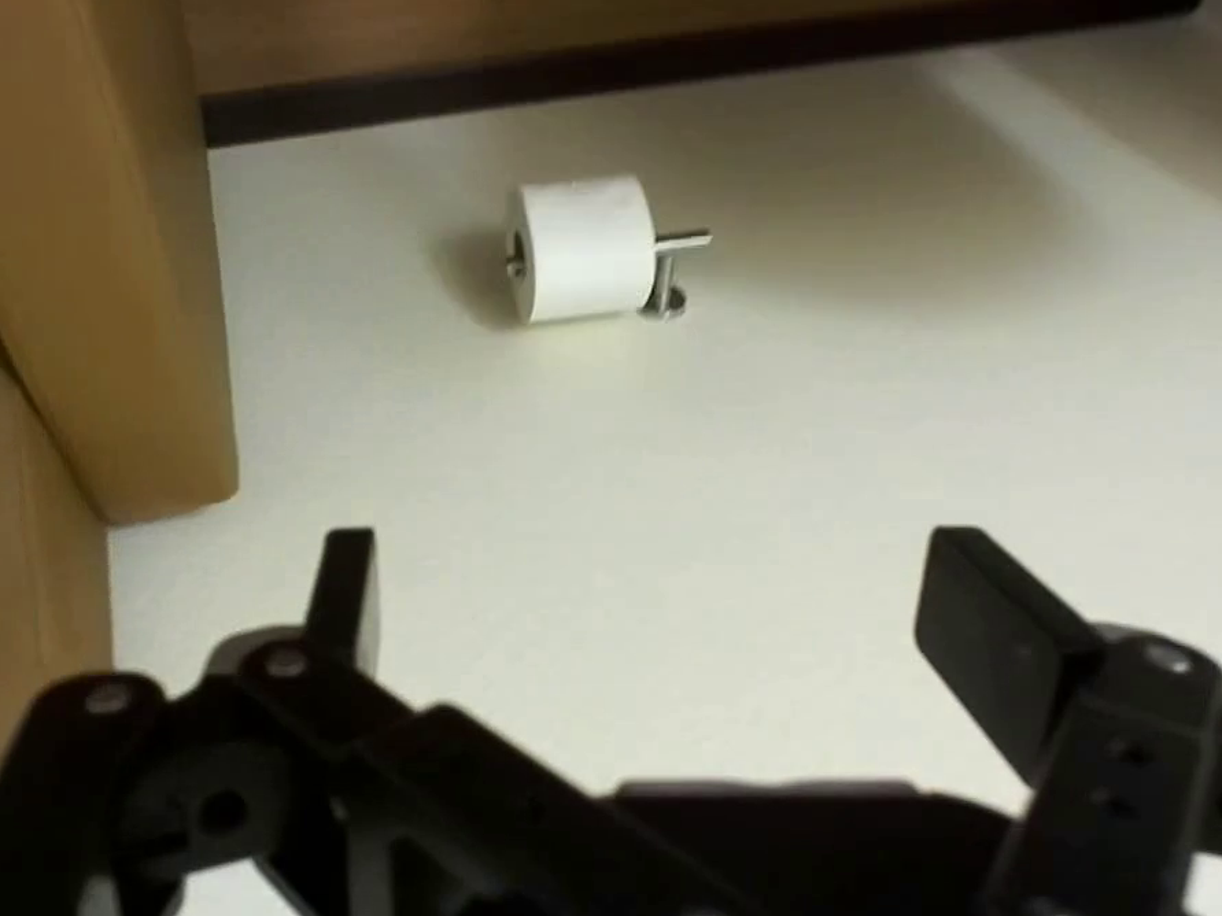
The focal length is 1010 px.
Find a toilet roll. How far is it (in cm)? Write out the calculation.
Position in the image: (589, 251)
Endpoints: (574, 182), (588, 315)
Apparent span = √((588 − 574)² + (315 − 182)²) = 134 px
True span ≈ 11.1 cm
Distance = focal length × true span ÷ apparent span = 1010 × 11.1 ÷ 134 = 83.7 cm
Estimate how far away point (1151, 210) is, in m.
0.959
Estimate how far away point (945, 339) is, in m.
0.857
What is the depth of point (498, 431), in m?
0.805
